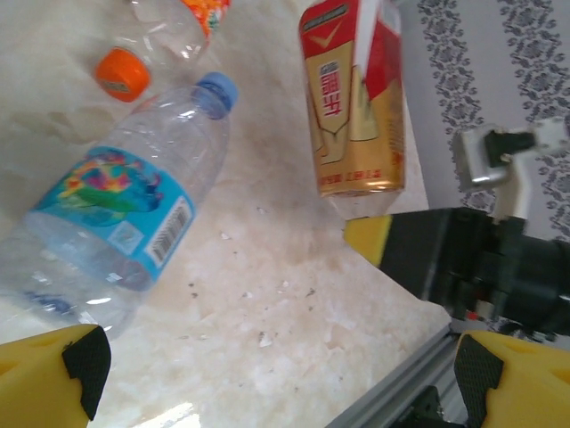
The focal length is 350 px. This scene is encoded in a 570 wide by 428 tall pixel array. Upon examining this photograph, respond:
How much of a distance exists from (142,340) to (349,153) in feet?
0.606

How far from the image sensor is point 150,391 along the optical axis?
226mm

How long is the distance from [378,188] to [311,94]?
0.272 ft

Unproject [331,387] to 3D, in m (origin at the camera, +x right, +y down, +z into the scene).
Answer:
(0.054, 0.175, 0.358)

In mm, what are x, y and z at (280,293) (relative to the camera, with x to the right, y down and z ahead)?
(2, 72, 329)

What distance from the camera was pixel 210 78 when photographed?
0.258m

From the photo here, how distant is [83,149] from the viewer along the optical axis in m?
0.223

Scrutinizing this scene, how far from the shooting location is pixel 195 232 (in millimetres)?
274

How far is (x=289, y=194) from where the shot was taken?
0.366 metres

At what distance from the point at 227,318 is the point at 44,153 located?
0.562ft

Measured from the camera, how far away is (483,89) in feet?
2.149

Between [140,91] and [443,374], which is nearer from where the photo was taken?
[140,91]

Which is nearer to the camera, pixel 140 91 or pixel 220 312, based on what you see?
pixel 140 91

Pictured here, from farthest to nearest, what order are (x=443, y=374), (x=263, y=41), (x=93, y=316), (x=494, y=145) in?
(x=443, y=374) > (x=263, y=41) > (x=494, y=145) > (x=93, y=316)

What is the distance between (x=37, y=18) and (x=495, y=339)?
0.288 m

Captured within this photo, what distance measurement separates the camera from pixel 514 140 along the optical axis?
22.1 centimetres

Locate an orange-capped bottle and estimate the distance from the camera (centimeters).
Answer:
(134, 62), 22.3 centimeters

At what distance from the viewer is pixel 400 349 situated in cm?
47.7

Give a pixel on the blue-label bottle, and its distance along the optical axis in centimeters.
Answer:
(116, 214), 16.2 centimeters
